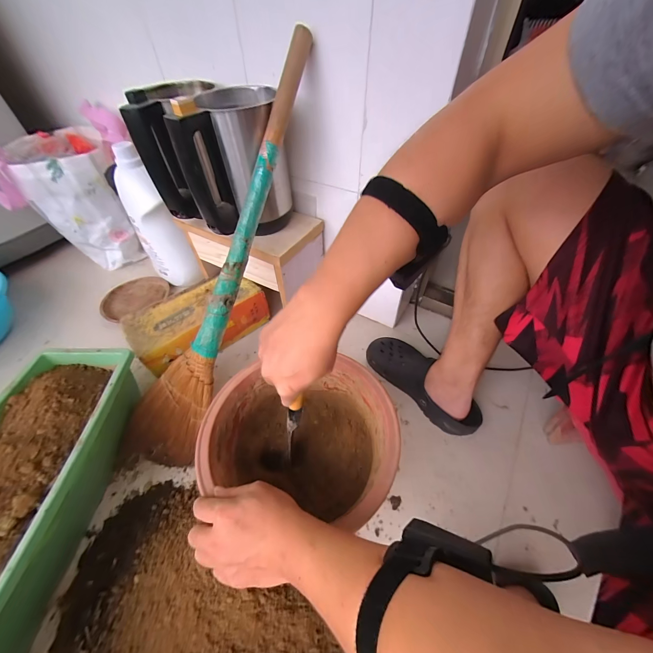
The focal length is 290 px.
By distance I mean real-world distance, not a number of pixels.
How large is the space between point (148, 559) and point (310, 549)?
339 millimetres

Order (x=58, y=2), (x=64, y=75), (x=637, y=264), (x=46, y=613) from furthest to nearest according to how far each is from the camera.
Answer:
(x=64, y=75), (x=58, y=2), (x=46, y=613), (x=637, y=264)

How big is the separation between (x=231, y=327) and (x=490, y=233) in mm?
566

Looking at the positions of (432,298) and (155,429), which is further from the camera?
(432,298)

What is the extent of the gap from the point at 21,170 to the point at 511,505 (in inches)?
50.67

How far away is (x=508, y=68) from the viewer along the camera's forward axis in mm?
226

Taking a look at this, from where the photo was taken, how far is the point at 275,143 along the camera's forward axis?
1.479ft

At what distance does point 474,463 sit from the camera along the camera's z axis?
542 mm

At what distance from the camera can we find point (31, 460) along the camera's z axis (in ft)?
1.39

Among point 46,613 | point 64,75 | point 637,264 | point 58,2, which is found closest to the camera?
point 637,264

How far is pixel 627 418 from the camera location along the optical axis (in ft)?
1.01

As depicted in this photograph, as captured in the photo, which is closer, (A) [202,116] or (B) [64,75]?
(A) [202,116]

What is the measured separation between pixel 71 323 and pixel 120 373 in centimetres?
48.2

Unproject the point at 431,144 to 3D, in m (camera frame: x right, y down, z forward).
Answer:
(0.092, -0.160, 0.251)

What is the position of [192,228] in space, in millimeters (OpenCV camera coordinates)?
(-299, -217, 636)

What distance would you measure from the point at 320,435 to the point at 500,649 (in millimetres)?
394

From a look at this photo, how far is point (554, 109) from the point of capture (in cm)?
21.0

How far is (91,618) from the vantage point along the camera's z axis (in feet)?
1.30

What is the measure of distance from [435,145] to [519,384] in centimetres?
59.0

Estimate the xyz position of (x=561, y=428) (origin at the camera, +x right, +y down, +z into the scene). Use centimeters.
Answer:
(42.4, 18.5, 51.5)

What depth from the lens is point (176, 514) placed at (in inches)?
18.65

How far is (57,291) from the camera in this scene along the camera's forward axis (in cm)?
85.7
